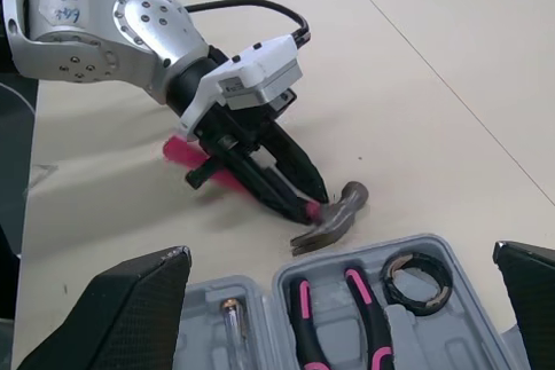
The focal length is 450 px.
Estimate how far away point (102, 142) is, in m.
0.43
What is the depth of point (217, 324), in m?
0.29
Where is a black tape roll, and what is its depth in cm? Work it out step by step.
Location: (430, 266)
Edge pixels: (383, 266), (448, 297)
Apparent size = √((448 - 383)² + (297 - 266)²) = 72 px
True size ≈ 4.5 cm
Distance = focal length · true size / apparent size = 450 · 4.5 / 72 = 28.1 cm
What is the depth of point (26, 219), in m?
0.37
